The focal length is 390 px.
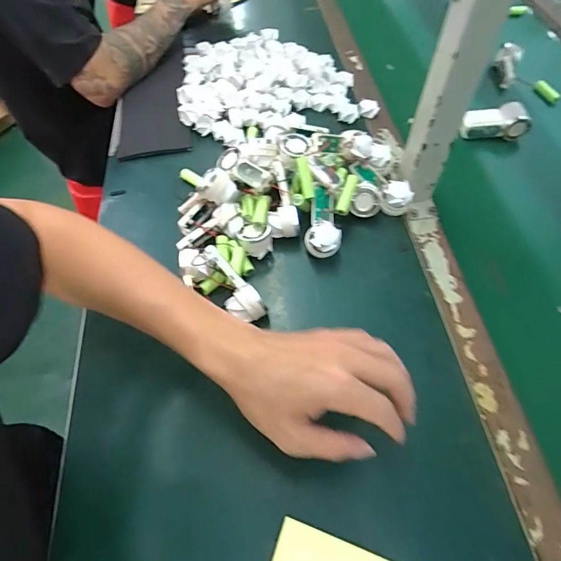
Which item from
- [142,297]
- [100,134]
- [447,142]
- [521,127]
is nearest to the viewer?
[142,297]

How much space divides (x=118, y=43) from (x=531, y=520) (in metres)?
0.85

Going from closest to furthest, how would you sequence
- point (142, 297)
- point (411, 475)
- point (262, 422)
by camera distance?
point (262, 422), point (142, 297), point (411, 475)

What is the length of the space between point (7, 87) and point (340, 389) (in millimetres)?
933

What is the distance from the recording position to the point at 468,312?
0.44m

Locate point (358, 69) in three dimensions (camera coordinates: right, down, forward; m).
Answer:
(0.145, -0.391, 0.724)

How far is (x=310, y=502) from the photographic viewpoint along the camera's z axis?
342 millimetres

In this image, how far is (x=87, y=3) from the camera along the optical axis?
2.115ft

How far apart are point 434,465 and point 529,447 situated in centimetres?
8.9

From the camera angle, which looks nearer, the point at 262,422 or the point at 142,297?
the point at 262,422

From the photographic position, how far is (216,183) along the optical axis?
464 mm

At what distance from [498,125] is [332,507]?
58.1 cm

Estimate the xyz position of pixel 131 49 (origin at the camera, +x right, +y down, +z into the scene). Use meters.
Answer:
(-0.257, -0.398, 0.675)

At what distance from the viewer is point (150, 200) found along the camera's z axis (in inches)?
21.95

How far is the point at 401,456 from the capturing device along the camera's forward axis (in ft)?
1.22

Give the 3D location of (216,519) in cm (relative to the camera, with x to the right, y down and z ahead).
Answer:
(-5.7, 21.2, 34.6)

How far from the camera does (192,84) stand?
68.7 cm

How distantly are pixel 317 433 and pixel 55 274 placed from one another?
25.6 cm

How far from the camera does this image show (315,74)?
0.66 metres

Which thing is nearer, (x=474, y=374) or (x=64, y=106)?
(x=474, y=374)

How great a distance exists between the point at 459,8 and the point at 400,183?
0.19 meters

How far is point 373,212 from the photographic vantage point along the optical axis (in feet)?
1.64
